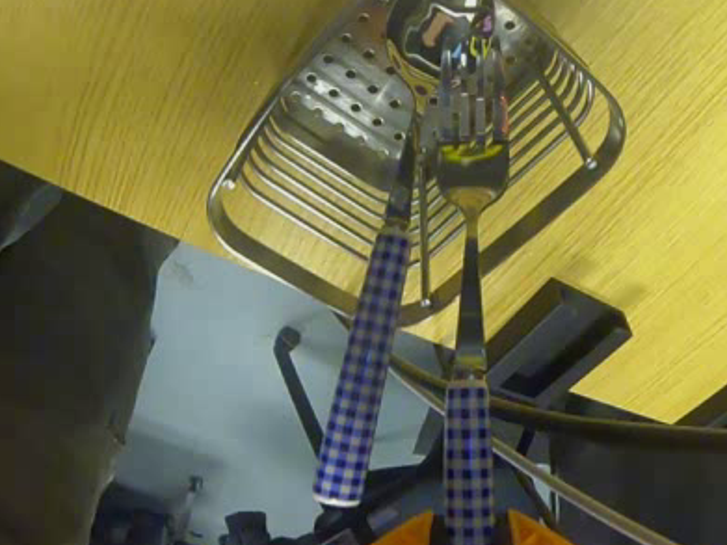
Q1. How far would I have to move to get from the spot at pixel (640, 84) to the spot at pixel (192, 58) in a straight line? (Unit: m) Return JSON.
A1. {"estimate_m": 0.178}

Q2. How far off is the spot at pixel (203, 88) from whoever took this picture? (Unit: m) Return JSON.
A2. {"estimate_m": 0.228}

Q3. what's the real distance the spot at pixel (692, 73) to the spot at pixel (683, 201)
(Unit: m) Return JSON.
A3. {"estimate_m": 0.072}

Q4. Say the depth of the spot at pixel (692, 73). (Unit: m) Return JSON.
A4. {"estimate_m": 0.208}

